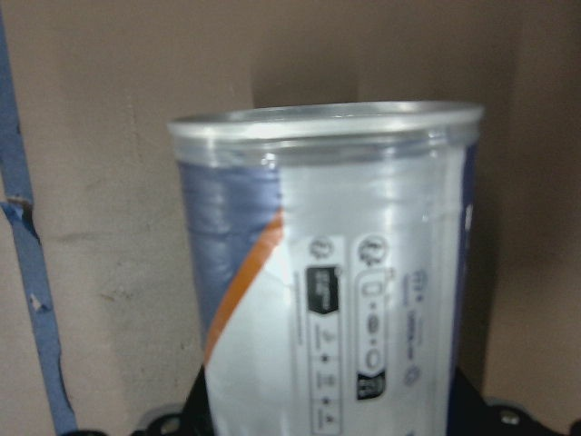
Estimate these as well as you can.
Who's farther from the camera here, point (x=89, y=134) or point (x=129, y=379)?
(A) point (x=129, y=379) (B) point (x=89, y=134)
A
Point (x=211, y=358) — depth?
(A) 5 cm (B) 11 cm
B
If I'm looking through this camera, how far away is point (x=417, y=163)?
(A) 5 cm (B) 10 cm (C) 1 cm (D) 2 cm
B
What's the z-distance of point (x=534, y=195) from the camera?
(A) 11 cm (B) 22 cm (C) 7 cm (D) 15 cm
D
